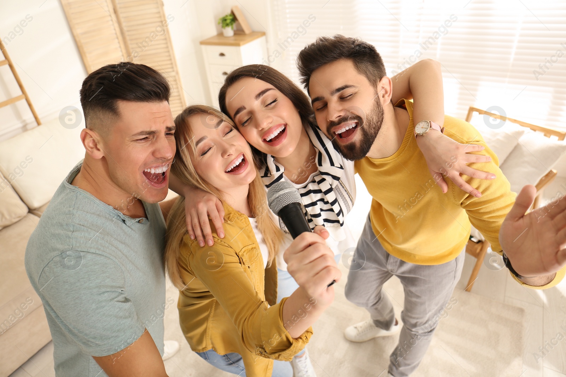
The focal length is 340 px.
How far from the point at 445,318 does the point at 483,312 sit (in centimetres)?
23

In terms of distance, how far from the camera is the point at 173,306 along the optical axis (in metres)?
2.40

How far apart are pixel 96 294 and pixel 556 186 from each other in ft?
12.1

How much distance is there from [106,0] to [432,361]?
4207 millimetres

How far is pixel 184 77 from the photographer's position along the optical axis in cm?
439

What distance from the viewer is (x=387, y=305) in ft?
6.26

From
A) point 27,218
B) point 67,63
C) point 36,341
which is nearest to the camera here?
point 36,341

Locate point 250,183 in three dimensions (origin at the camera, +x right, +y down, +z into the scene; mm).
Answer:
(-134, -22, 1433)

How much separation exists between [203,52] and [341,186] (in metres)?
3.41

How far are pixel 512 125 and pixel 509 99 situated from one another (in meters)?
1.18

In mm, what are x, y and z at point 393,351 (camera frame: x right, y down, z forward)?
(589, 866, 1822)

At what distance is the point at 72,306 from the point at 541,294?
101 inches

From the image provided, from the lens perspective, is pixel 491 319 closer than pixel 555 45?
Yes

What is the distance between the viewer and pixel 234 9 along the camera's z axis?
4.00m

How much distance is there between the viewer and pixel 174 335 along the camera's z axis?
220 cm

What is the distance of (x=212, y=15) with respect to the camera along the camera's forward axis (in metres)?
4.20

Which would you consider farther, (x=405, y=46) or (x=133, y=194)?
(x=405, y=46)

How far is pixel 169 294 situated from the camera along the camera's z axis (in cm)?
248

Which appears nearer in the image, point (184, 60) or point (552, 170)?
point (552, 170)

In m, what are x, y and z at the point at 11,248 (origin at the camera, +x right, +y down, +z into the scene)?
(-1.73, 0.38, 2.19)

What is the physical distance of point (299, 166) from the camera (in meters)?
1.47

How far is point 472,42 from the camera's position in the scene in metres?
3.16

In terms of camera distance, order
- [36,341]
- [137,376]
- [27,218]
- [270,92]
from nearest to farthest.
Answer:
[137,376] → [270,92] → [36,341] → [27,218]
